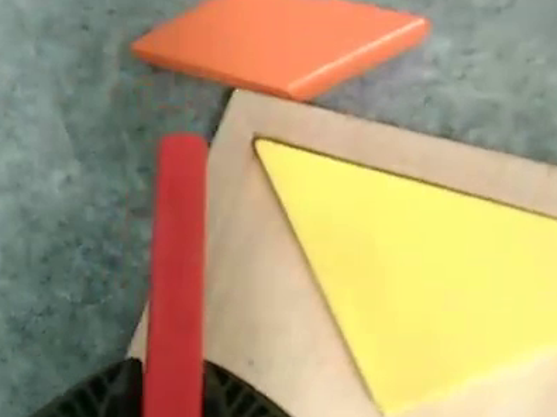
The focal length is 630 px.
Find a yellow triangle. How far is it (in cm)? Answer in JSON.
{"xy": [430, 276], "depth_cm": 13.3}
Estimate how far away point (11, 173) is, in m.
0.18
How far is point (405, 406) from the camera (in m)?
0.13
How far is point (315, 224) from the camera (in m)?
0.14
